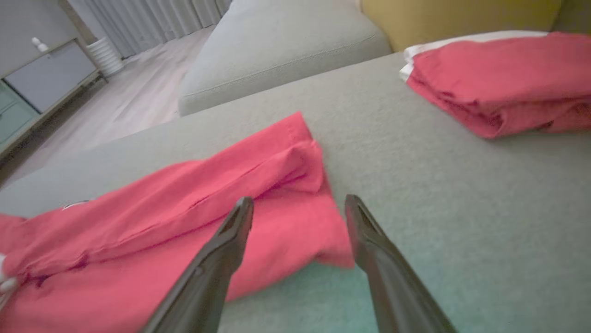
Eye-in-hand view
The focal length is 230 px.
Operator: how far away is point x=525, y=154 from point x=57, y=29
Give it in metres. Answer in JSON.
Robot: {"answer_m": 3.878}
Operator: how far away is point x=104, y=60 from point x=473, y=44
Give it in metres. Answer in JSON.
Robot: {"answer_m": 3.595}
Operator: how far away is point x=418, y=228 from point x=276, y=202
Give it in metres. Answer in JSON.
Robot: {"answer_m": 0.097}
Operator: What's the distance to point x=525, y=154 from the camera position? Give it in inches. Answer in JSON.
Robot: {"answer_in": 6.2}
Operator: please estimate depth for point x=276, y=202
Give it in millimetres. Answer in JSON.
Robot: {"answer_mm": 167}
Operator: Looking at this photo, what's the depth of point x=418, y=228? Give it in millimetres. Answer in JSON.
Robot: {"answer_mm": 145}
